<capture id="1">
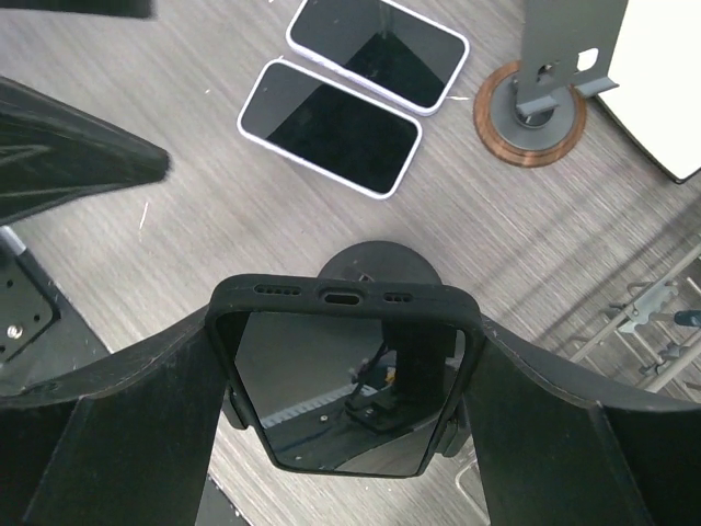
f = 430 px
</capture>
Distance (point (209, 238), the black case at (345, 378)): 11.1 inches
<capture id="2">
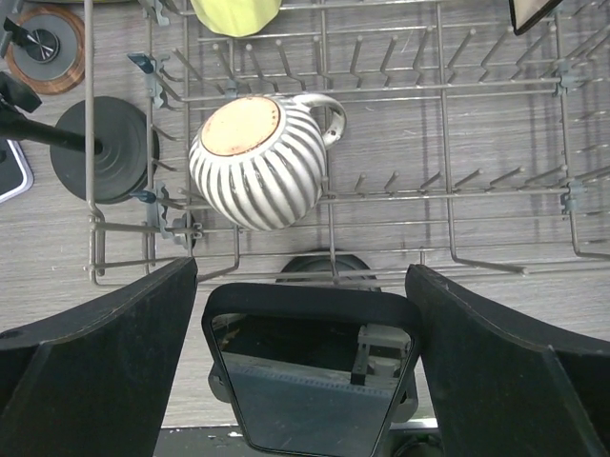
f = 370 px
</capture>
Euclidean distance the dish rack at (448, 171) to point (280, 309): 12.1 inches
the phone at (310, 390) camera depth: 5.6 inches
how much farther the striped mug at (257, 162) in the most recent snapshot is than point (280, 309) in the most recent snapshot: 5.0 inches
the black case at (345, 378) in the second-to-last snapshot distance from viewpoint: 5.0 inches
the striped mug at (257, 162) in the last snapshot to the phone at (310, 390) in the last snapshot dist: 5.8 inches
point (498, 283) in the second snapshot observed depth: 14.7 inches
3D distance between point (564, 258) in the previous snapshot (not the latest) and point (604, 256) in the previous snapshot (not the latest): 1.3 inches
